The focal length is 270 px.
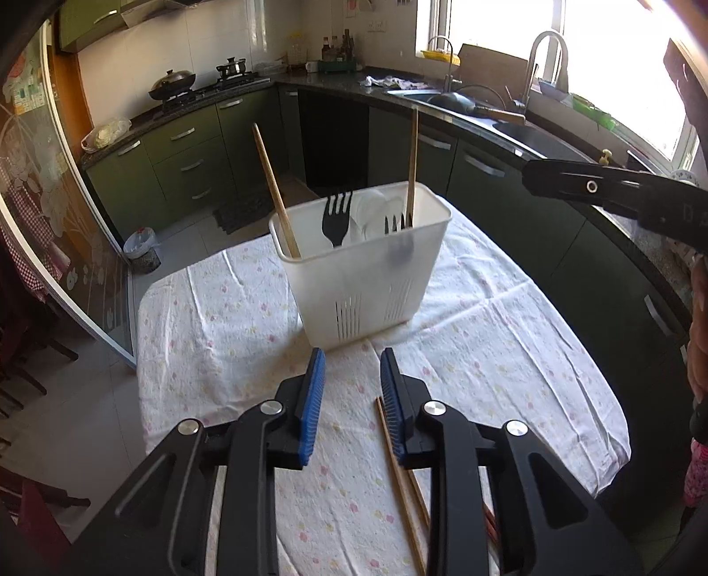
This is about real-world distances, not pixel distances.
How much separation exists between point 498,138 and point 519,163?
0.106 metres

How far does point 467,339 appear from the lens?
31.1 cm

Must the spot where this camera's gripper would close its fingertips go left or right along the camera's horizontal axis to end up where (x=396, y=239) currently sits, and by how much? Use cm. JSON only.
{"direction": "right", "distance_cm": 3.4}

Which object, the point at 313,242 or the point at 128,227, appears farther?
the point at 128,227

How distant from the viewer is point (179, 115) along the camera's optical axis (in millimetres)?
1057

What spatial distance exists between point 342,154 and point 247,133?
0.749m

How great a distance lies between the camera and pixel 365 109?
2.824 feet

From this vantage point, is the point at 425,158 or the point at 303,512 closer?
the point at 303,512

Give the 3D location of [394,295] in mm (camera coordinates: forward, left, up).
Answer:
(267, -42, -5)

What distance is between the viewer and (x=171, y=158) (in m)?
1.210

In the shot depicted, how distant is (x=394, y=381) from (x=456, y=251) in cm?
35.9

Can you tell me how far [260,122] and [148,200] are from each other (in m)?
0.859

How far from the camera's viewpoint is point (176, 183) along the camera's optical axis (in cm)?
134.1

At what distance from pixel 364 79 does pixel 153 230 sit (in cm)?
157.2

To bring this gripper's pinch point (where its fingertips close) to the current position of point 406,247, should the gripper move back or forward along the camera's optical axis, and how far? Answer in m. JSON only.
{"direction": "forward", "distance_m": 0.083}

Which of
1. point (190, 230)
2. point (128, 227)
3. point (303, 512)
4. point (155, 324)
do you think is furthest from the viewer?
point (190, 230)

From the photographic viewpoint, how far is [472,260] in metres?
0.394

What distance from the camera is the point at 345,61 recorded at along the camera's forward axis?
4.163 ft

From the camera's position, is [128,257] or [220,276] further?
[128,257]

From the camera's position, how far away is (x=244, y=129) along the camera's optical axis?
138.4cm

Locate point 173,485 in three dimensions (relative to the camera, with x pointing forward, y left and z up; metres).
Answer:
(0.044, 0.045, -0.049)

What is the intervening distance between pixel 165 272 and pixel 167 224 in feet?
1.234

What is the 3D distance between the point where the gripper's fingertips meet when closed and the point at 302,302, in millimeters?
102

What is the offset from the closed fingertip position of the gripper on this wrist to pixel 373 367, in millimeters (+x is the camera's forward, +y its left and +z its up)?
(164, -25, -51)

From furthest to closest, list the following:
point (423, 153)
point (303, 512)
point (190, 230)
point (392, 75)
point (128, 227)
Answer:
1. point (190, 230)
2. point (128, 227)
3. point (392, 75)
4. point (423, 153)
5. point (303, 512)

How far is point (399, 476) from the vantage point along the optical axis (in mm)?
218

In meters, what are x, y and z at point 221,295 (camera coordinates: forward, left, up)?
(0.360, 0.187, -0.007)
